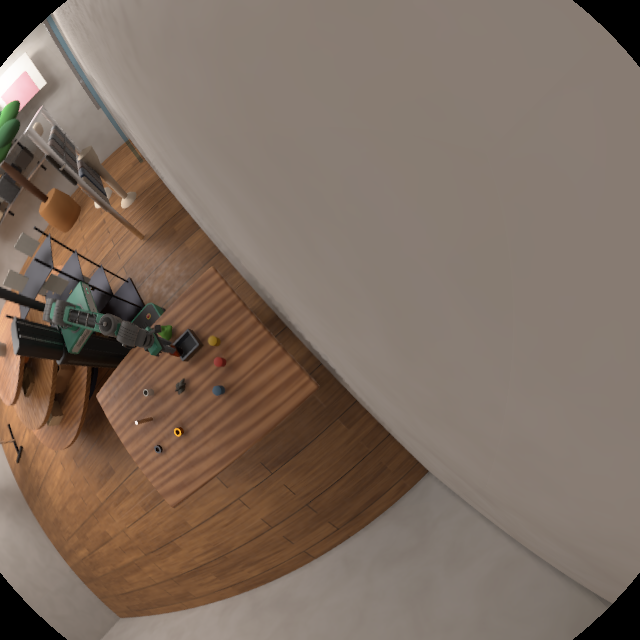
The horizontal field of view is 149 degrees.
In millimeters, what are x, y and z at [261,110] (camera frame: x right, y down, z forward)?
(-28, -100, 85)

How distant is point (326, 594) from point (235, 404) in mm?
1657

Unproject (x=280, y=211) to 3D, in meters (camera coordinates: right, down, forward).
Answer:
(-0.030, -0.083, 0.175)

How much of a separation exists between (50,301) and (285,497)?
201.5 cm

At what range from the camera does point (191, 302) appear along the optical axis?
3.607ft

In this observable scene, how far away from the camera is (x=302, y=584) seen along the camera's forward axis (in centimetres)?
118.4

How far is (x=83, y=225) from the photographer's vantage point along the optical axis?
6.847 feet

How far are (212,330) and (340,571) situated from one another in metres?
1.98

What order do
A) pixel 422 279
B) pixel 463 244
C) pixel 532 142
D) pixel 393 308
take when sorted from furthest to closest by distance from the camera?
pixel 393 308 → pixel 422 279 → pixel 463 244 → pixel 532 142

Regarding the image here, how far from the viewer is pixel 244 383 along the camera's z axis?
1.03 metres

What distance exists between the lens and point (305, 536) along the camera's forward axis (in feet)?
4.99

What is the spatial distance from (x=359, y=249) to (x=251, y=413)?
1041 mm

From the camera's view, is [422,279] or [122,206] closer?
[422,279]

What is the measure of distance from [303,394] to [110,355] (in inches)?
52.84

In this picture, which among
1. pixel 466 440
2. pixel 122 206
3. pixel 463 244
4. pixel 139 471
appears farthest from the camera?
pixel 122 206

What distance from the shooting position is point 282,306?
32.91 inches

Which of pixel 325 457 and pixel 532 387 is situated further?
pixel 325 457

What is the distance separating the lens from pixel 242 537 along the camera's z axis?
1496 millimetres

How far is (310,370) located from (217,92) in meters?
1.80

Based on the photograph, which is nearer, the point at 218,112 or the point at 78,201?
the point at 218,112

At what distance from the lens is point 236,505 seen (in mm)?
1569

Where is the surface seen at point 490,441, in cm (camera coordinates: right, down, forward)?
(14.5, 10.3, 15.6)

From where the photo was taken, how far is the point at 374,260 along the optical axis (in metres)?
0.12
